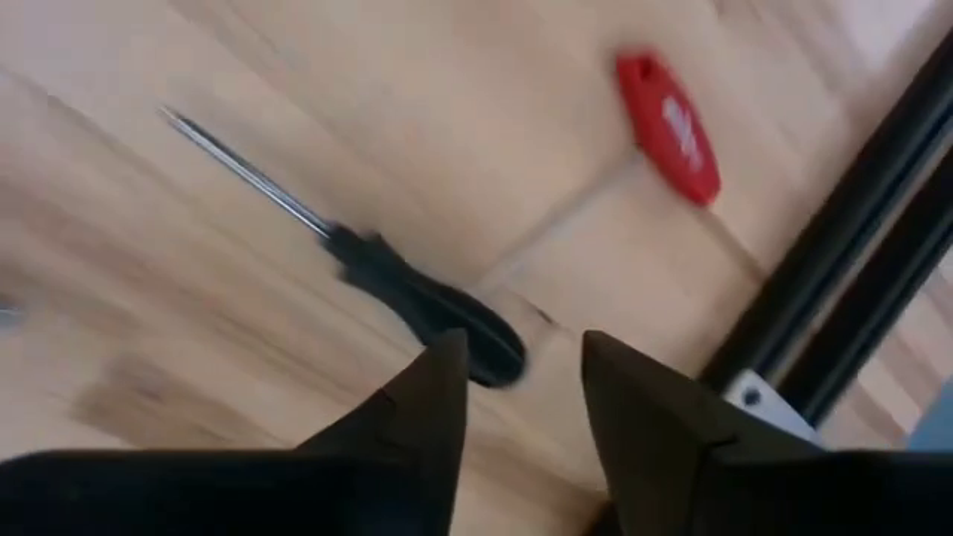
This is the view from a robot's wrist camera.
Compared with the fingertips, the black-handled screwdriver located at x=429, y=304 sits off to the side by 3.0 cm to the left.
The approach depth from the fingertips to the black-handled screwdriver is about 6.1 cm.
